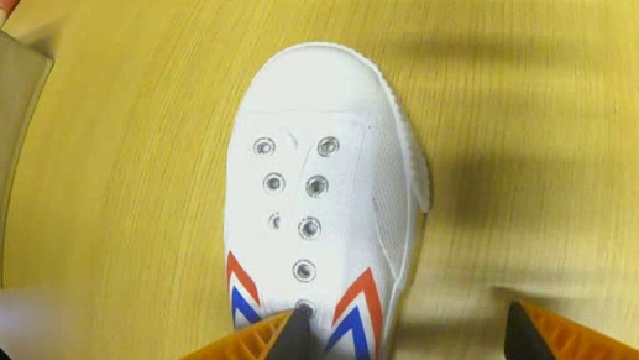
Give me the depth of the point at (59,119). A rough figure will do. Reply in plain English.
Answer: It's roughly 33 centimeters from the lens.
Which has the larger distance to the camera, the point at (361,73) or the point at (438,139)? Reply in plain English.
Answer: The more distant is the point at (438,139).
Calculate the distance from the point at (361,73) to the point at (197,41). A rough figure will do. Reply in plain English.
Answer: ~17 centimeters
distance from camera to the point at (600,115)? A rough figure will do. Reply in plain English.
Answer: The point at (600,115) sits about 17 centimeters away.
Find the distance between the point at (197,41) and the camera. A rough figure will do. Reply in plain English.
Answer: Roughly 29 centimeters.
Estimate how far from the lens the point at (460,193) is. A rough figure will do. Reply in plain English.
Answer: Close to 19 centimeters.
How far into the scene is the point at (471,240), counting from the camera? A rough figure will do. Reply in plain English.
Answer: 19 centimeters.
